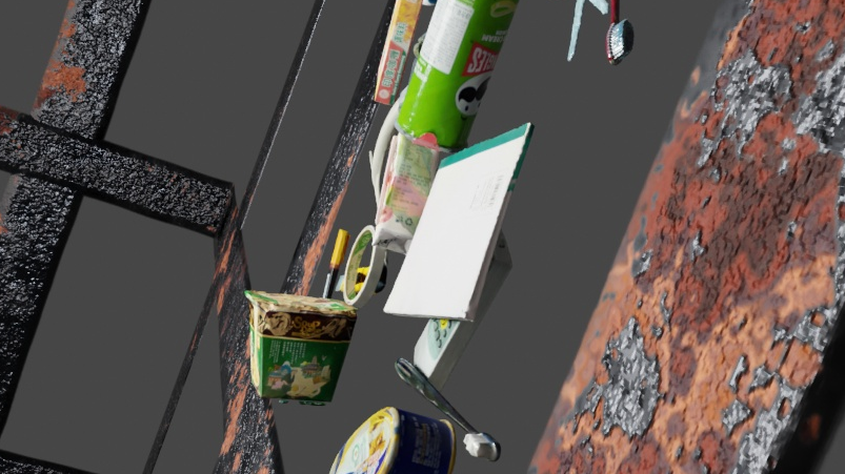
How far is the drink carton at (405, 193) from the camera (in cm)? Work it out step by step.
Edge pixels: (420, 141), (379, 244)
Actual span across the view ≈ 10.7 cm
Span in the image = √((420 - 379)² + (244 - 141)²) = 111 px
Focal length ≈ 970 px
Distance = focal length × actual span / span in the image = 970 × 10.7 / 111 = 93.5 cm
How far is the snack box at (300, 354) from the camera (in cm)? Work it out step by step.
Edge pixels: (302, 295), (302, 403)
Actual span across the view ≈ 11.9 cm
Span in the image = 403 - 295 = 108 px
Distance = focal length × actual span / span in the image = 970 × 11.9 / 108 = 106.9 cm
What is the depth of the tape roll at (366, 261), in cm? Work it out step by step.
Edge pixels: (373, 225), (355, 307)
Actual span across the view ≈ 8.8 cm
Span in the image = √((373 - 355)² + (307 - 225)²) = 84 px
Distance = focal length × actual span / span in the image = 970 × 8.8 / 84 = 101.6 cm
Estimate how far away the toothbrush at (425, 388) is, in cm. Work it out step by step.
Edge pixels: (394, 364), (498, 460)
Actual span across the view ≈ 10.1 cm
Span in the image = √((498 - 394)² + (460 - 364)²) = 142 px
Distance = focal length × actual span / span in the image = 970 × 10.1 / 142 = 69.0 cm
